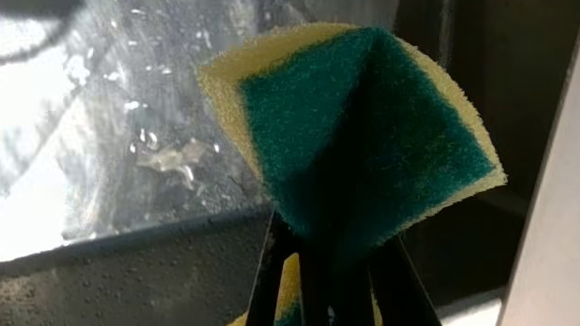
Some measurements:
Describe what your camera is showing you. A green and yellow sponge is bent in the grip of my dark gripper, above a wet, shiny metal surface that looks like part of a sink.
Depth-wise, which is further back, the sponge at pixel (x=352, y=129) or pixel (x=498, y=203)? pixel (x=498, y=203)
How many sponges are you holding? I'm holding one sponge.
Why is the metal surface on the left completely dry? It isn't dry; there are drops of water on it.
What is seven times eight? Seven times eight is fifty-six.
